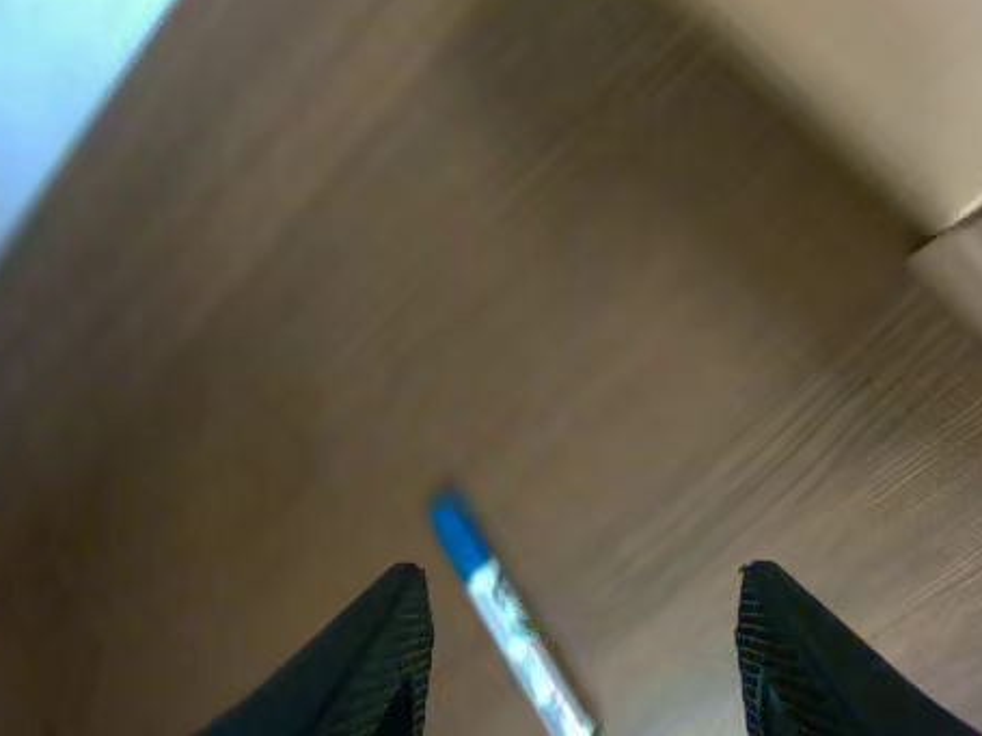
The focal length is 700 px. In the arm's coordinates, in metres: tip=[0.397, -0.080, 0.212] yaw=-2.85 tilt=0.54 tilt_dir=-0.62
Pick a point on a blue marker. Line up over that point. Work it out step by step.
Blue marker: at (501, 614)
Going straight down, the gripper lands at: (769, 411)
Offset right in the image ≈ -0.123 m
Offset up in the image ≈ -0.104 m
Image right, in the arm's axes = (cos(yaw), sin(yaw)) = (cos(-2.85), sin(-2.85)) = (-0.958, -0.287)
Image up, in the arm's axes = (-sin(yaw), cos(yaw)) = (0.287, -0.958)
Move = offset right · image right + offset up · image up = -0.123 · (-0.958, -0.287) + (-0.104) · (0.287, -0.958) = (0.088, 0.135) m
New position = tip + move = (0.397, -0.080) + (0.088, 0.135) = (0.485, 0.055) m
Length of the move = √(0.088² + 0.135²) = 0.161 m
Already lined up (within 0.02 m)? 0.161 ≥ 0.02, so no
